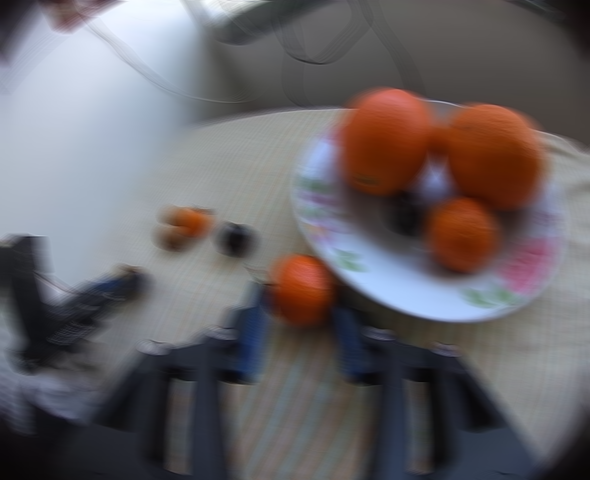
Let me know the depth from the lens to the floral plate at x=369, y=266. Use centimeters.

approx. 10.6 centimetres

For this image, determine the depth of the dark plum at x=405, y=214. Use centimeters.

approx. 11.6 centimetres

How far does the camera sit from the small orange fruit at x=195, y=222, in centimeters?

approx. 19.5 centimetres

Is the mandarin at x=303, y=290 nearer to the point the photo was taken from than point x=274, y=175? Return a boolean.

true

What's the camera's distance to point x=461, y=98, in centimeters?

approx. 28.9 centimetres

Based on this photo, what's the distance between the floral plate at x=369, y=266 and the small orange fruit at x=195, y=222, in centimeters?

approx. 15.9 centimetres

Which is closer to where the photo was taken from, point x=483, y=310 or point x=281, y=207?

point x=483, y=310

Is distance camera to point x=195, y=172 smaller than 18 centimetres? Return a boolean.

false

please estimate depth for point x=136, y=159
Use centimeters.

approx. 34.3 centimetres

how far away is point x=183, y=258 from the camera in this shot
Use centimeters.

approx. 19.4 centimetres

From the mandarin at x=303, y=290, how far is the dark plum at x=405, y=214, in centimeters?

approx. 7.0 centimetres

